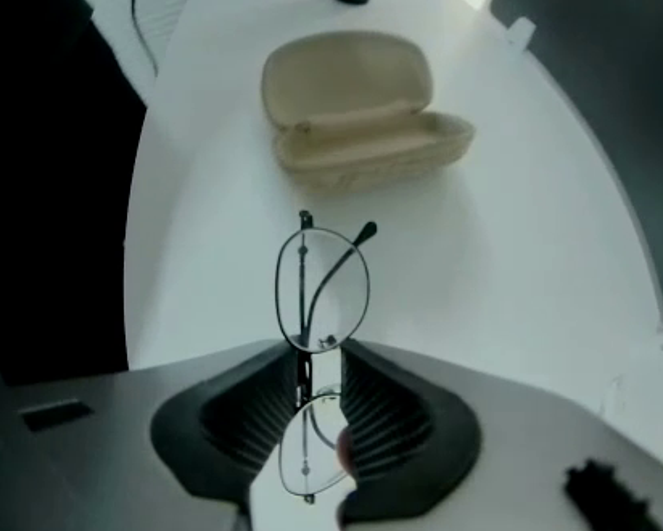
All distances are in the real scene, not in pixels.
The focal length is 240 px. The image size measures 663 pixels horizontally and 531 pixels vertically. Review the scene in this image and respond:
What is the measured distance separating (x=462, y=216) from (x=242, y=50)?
1.078 ft

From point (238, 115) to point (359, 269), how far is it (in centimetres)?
19.1

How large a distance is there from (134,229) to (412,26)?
18.17 inches

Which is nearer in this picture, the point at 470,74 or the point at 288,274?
the point at 288,274

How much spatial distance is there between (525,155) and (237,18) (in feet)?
1.50

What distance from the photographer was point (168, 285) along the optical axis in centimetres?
16.9

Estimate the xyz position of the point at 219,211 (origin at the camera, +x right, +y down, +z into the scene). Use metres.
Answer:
(-0.091, -0.042, 0.182)

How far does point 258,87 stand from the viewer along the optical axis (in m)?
0.21

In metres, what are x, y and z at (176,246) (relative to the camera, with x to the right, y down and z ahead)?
(-0.125, -0.011, 0.175)

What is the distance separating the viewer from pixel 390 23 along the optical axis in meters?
0.25

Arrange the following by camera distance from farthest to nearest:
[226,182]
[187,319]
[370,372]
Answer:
[226,182], [187,319], [370,372]

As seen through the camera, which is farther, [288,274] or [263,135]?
[263,135]

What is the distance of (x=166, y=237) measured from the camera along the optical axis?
176mm

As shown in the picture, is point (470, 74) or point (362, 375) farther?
point (470, 74)

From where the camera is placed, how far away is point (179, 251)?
174 millimetres

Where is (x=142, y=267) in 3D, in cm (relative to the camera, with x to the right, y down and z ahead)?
(-15.4, 0.8, 17.0)

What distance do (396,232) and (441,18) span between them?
426 mm

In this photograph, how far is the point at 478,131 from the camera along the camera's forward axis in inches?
8.46

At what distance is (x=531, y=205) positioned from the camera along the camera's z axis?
0.20 metres

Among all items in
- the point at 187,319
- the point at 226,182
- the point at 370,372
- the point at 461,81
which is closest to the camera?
the point at 370,372

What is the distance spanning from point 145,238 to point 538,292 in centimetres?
34.3

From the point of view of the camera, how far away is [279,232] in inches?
7.17

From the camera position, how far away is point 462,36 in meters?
0.26
